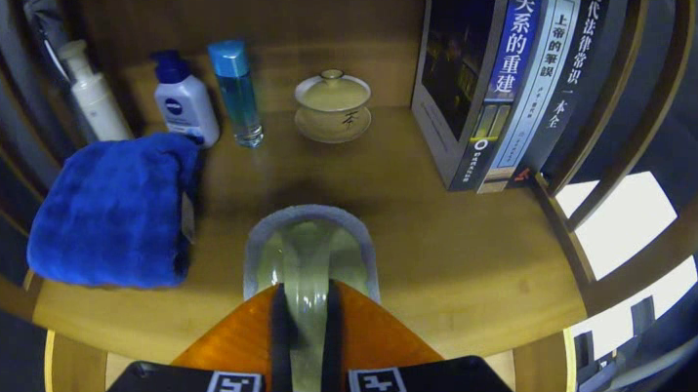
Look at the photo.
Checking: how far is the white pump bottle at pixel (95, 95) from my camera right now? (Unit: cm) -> 27.3 centimeters
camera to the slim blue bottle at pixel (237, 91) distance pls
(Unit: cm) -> 31.5 centimeters
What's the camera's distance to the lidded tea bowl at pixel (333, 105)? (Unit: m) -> 0.330 meters
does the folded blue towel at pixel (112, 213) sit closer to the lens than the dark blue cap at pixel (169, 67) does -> yes
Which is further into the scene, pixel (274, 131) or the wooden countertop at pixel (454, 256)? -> pixel (274, 131)
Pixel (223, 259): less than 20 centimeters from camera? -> no
